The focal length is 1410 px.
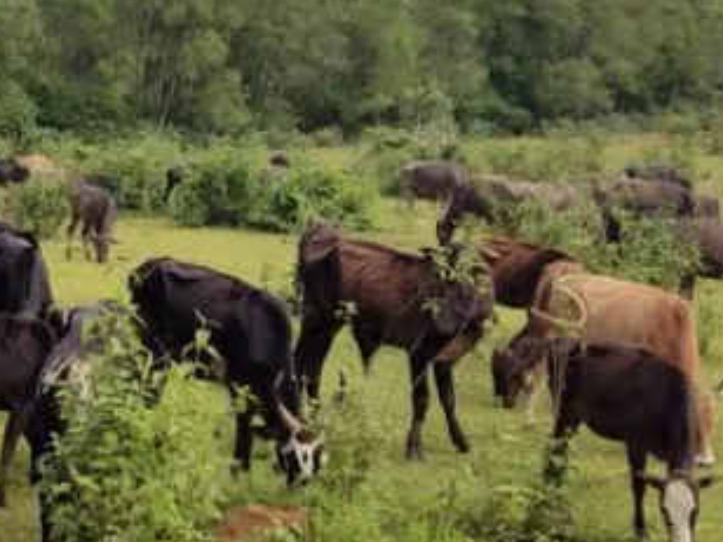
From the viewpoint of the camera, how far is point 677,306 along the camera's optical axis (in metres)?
11.0

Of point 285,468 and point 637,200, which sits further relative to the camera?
point 637,200

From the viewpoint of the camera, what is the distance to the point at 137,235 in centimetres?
2407

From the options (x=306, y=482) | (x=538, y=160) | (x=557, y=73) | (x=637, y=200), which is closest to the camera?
(x=306, y=482)

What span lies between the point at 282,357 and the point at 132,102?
145 ft

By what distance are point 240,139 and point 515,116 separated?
79.3ft

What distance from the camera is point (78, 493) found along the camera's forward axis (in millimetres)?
6269

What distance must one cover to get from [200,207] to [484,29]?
1821 inches

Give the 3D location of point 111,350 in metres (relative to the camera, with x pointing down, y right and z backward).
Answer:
(0.37, -1.15, -6.44)

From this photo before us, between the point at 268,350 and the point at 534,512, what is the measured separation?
2.01 metres

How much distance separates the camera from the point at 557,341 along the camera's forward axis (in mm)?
10506

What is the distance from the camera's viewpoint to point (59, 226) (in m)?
22.3

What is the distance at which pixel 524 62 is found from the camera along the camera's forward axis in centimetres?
7267

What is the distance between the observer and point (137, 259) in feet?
67.7

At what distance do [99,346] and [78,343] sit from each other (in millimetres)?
122

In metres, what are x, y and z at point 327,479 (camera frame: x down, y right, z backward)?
(1.23, -0.21, -8.46)

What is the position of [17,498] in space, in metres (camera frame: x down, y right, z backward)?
(1.39, -2.07, -8.37)

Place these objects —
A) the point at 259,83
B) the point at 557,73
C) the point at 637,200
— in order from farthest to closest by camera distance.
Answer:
the point at 557,73, the point at 259,83, the point at 637,200

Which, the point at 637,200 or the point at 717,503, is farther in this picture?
the point at 637,200

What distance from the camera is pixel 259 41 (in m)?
54.7

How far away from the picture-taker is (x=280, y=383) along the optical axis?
9.21 m

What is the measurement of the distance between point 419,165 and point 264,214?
18.0ft
